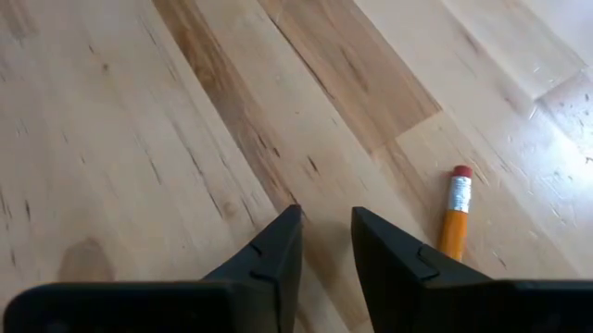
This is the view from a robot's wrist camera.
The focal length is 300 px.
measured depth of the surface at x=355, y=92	5.0 in
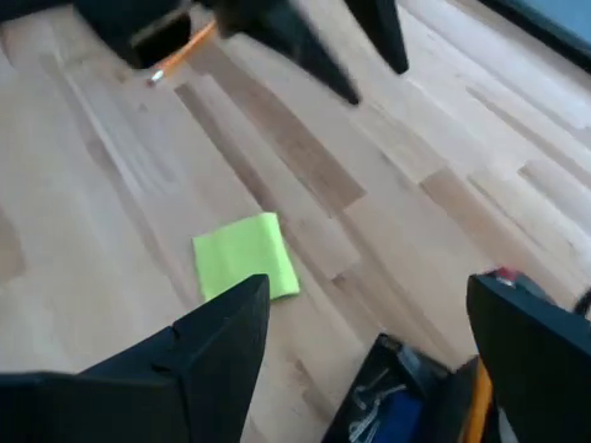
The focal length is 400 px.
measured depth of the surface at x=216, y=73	18.2 in
